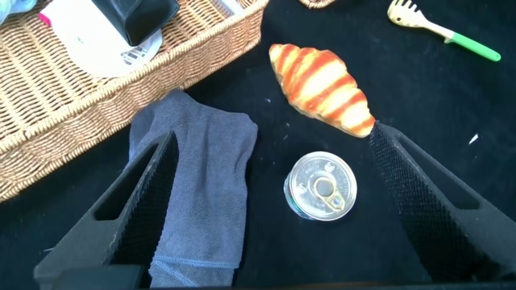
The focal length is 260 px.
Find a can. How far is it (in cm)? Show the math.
Pixel: (319, 188)
Edge pixels: (320, 151), (320, 220)
Size in pixels = 220 - 151 = 69 px
Physical size ≈ 6.6 cm
Distance = focal length * physical size / size in pixels = 260 * 6.6 / 69 = 24.9 cm
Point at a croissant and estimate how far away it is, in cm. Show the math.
Pixel: (318, 83)
Edge pixels: (272, 63), (367, 104)
Size in pixels = sqrt((367 - 272)^2 + (104 - 63)^2) = 103 px
Physical size ≈ 11.9 cm
Distance = focal length * physical size / size in pixels = 260 * 11.9 / 103 = 30.0 cm
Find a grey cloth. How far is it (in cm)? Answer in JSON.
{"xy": [197, 254], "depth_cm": 23.6}
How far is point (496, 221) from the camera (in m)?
0.07
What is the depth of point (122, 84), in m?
0.23
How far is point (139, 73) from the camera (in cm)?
23.5
